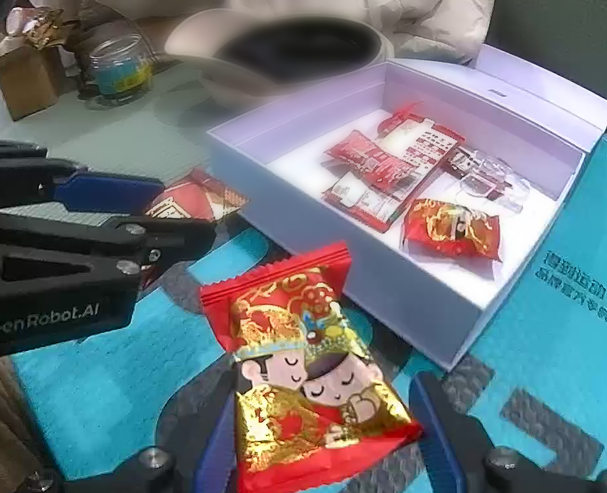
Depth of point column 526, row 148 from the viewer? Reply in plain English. Depth: 31.7 centimetres.
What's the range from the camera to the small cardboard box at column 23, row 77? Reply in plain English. The depth is 46.8 centimetres.
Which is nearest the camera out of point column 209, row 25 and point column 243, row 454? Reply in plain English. It looks like point column 243, row 454 is nearer.
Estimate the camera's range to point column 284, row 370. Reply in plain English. I'd estimate 11.3 centimetres.
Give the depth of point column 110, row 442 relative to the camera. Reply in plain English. 18.3 centimetres from the camera.
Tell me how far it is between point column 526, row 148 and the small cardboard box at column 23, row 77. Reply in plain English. I get 67.6 centimetres.
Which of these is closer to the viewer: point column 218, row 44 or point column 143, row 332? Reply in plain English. Point column 143, row 332 sits closer.
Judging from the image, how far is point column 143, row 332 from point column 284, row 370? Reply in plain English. About 15.6 centimetres, straight-line.
